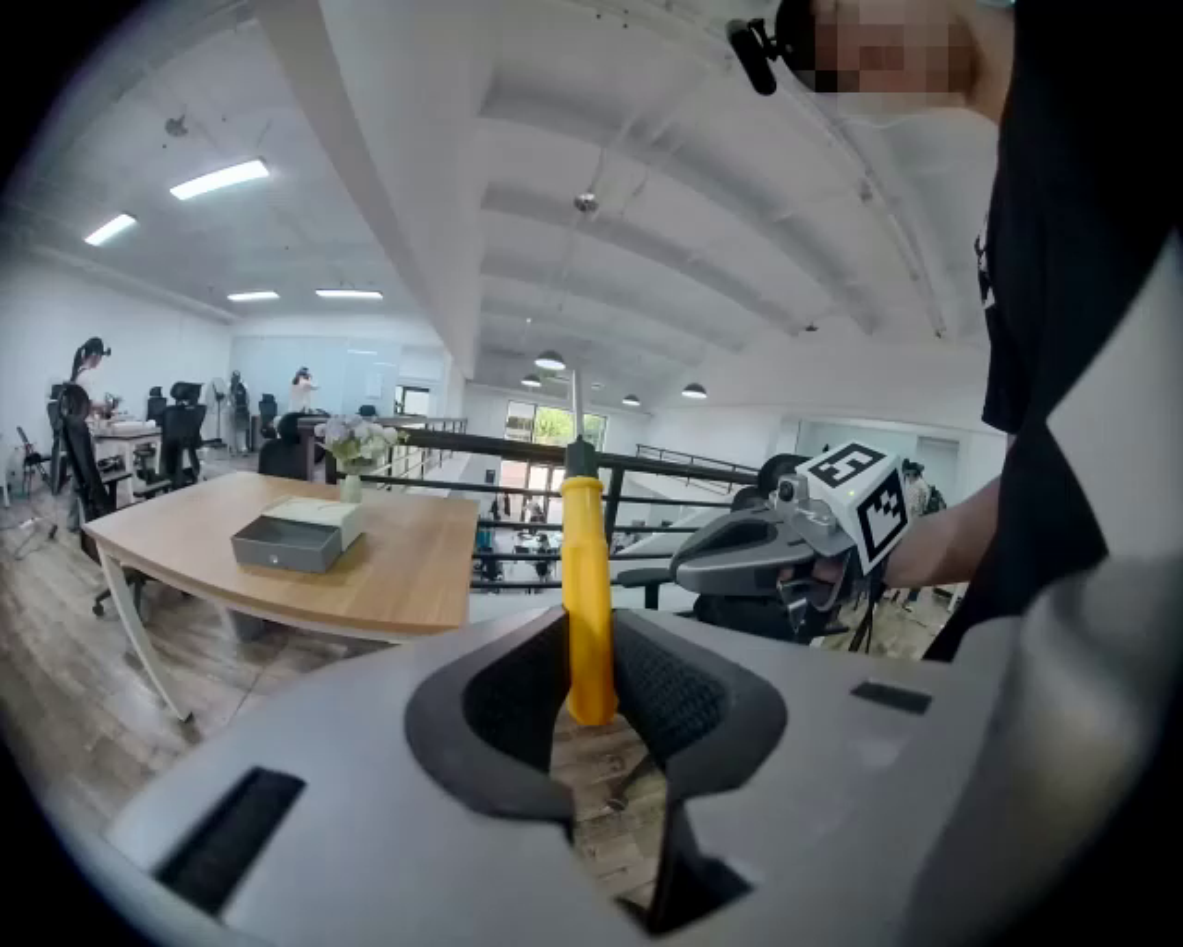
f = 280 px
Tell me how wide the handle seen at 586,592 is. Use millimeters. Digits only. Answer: 19
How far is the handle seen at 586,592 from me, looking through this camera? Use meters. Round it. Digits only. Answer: 0.11
